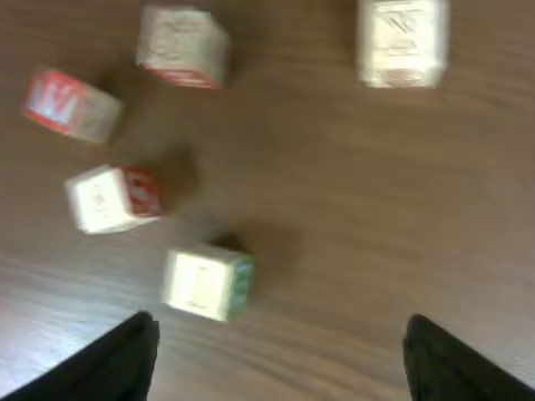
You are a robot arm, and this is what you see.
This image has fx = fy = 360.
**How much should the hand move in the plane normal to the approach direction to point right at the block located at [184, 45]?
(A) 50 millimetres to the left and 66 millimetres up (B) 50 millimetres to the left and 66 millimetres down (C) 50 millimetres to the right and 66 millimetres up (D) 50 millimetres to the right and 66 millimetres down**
A

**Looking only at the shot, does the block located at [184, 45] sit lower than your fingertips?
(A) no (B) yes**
A

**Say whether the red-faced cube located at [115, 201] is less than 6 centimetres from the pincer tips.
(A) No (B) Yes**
A

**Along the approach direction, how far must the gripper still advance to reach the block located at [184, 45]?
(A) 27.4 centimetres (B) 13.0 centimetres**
B

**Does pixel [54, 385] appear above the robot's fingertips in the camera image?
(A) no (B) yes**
A

